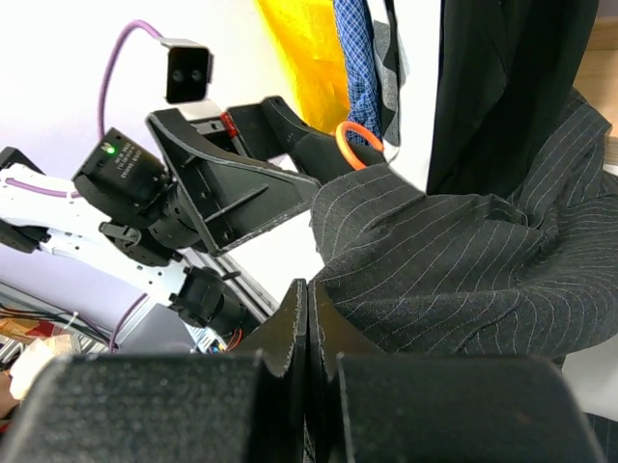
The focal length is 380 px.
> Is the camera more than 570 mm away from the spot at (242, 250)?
yes
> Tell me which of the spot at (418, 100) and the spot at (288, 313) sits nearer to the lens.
Pretty sure it's the spot at (288, 313).
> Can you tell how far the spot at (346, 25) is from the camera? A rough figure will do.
374 mm.
